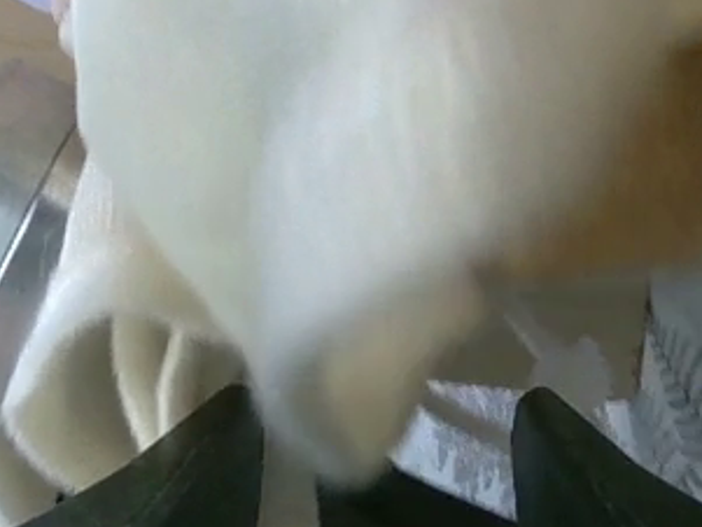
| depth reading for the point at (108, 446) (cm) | 12.6 |
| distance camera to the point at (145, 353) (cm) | 12.3 |
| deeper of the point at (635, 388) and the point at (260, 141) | point at (635, 388) |
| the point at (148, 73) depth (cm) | 10.2 |
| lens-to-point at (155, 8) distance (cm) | 9.8 |
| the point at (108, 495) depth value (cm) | 10.1 |
